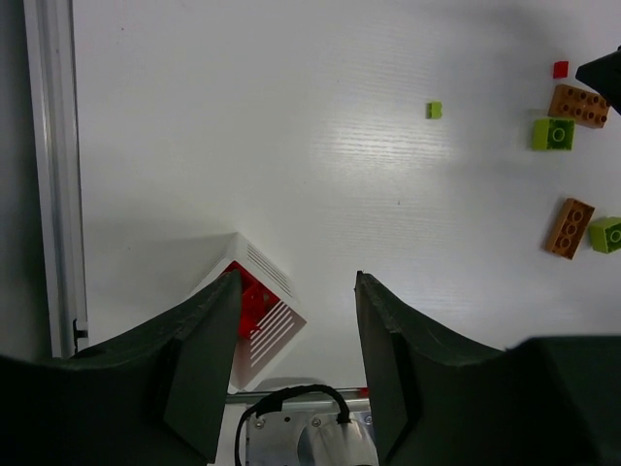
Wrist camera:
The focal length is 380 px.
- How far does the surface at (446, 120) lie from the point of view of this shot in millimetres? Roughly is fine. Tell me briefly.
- Looks like 384 millimetres.
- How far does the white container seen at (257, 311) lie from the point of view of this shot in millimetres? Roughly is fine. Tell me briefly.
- Looks like 366 millimetres.
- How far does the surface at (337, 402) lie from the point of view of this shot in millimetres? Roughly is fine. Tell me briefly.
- Looks like 397 millimetres.
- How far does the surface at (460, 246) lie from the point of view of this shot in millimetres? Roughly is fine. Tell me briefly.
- Looks like 413 millimetres.
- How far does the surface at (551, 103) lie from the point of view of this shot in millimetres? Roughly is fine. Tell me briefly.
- Looks like 399 millimetres.
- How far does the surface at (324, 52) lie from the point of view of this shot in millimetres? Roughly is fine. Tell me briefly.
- Looks like 353 millimetres.
